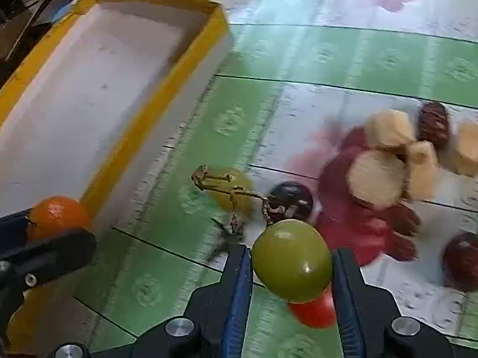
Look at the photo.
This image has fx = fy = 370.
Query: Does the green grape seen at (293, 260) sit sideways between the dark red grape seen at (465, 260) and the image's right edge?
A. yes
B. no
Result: B
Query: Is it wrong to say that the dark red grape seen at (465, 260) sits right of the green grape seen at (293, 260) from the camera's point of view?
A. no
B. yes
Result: A
